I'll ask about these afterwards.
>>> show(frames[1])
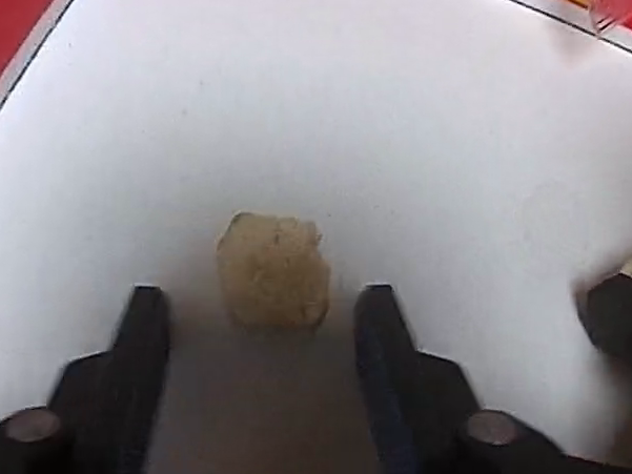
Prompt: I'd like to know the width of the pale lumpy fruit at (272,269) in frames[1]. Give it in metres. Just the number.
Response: 0.022

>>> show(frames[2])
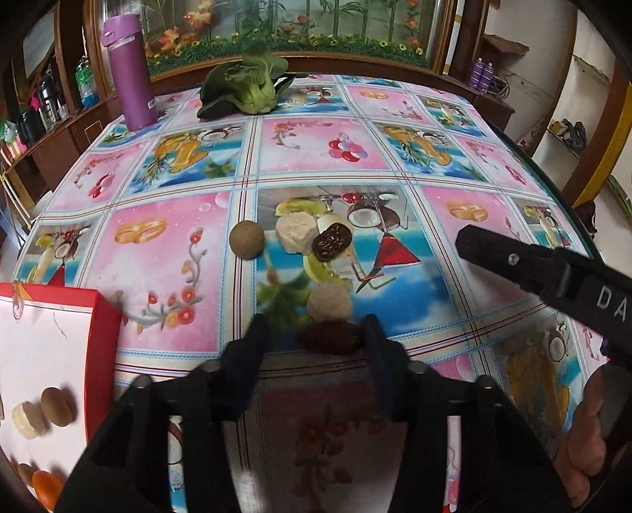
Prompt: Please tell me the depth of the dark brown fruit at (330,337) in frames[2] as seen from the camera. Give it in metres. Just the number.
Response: 0.114

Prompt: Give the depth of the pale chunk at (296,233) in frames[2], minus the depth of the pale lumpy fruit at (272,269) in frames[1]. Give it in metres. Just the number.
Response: 0.020

